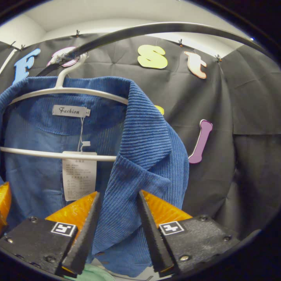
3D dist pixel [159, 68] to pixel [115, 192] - 0.781 m.
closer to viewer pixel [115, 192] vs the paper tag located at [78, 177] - Pixel [115, 192].
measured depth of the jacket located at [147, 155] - 0.140 m.
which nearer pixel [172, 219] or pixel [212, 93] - Pixel [172, 219].
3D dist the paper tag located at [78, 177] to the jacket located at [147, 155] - 0.106 m.
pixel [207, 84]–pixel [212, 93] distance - 0.074 m.
